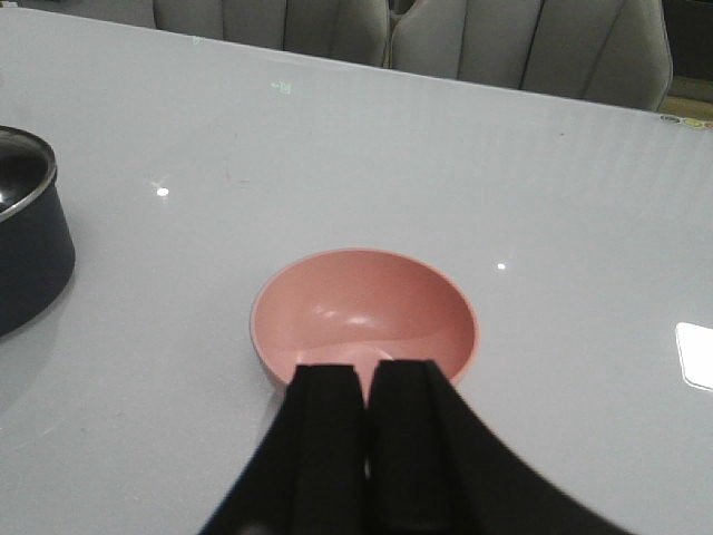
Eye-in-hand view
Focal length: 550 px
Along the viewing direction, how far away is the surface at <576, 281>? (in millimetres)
approximately 470 mm

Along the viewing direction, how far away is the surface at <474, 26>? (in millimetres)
approximately 1039 mm

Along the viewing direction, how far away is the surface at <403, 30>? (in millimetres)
approximately 1007 mm

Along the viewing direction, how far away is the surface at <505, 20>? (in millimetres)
approximately 1032 mm

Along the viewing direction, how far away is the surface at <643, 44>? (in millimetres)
approximately 897 mm

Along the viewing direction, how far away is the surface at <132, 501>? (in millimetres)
approximately 296 mm

